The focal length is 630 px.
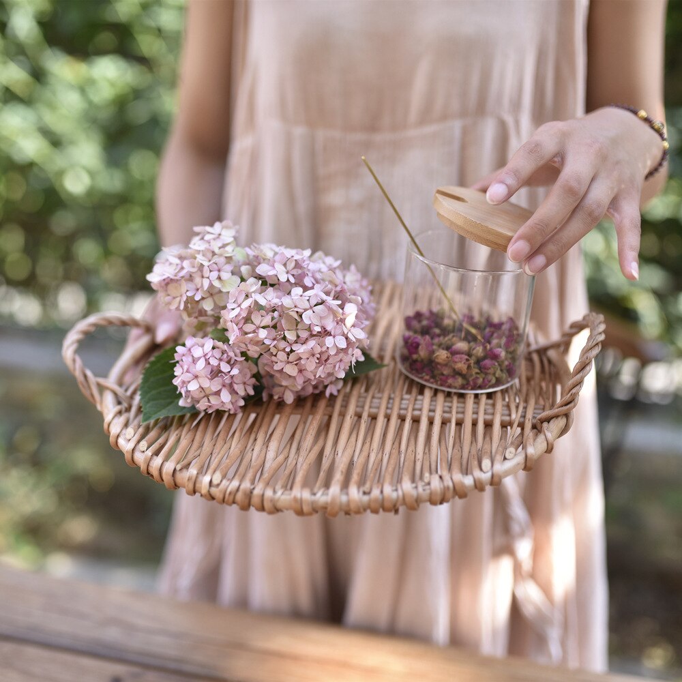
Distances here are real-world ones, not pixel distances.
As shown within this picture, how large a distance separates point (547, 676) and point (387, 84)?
0.74m

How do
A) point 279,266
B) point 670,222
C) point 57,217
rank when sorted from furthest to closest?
point 57,217, point 670,222, point 279,266

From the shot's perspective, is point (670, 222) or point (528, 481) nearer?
point (528, 481)

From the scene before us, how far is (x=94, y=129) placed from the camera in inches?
66.0

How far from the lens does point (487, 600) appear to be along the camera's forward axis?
824 millimetres

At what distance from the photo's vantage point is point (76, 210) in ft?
5.83

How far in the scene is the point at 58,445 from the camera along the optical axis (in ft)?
6.20

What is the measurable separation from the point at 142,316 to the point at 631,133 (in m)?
0.53

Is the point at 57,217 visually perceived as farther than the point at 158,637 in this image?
Yes

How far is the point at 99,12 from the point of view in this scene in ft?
5.34

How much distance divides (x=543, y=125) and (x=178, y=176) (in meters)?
0.51

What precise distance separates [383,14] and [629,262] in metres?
0.39

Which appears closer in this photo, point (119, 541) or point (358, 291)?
point (358, 291)

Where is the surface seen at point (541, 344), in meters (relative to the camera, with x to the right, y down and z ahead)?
(0.21, 0.00, 0.67)

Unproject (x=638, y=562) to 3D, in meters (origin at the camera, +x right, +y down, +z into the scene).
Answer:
(0.77, 0.58, 1.63)

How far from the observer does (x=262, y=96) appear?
0.74 m

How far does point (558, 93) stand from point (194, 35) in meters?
0.46

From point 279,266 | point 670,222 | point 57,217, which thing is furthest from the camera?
point 57,217

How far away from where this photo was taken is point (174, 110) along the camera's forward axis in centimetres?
162

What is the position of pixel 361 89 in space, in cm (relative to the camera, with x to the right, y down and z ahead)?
(2, -29, 72)

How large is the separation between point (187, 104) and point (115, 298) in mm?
1151

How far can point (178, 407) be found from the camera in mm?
554

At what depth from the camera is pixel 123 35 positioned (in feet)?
5.49
